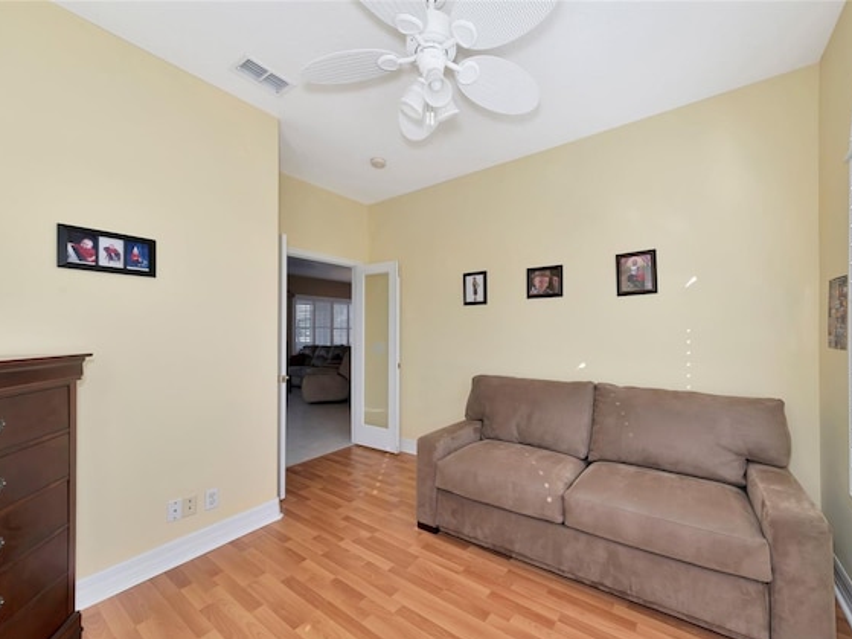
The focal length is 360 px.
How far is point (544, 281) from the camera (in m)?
2.926
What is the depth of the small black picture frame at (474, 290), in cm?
330.9
